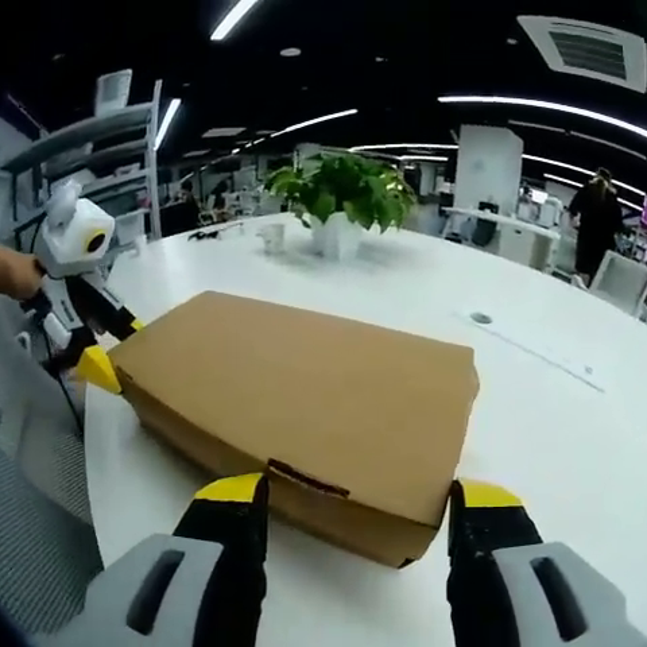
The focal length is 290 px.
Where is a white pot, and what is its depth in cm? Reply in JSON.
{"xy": [337, 236], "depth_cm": 70.4}
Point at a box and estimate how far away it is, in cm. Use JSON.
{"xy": [349, 410], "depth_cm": 14.0}
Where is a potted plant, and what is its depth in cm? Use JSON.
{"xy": [349, 194], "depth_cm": 61.5}
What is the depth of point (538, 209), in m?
4.151
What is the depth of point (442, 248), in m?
0.941
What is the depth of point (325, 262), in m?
0.714
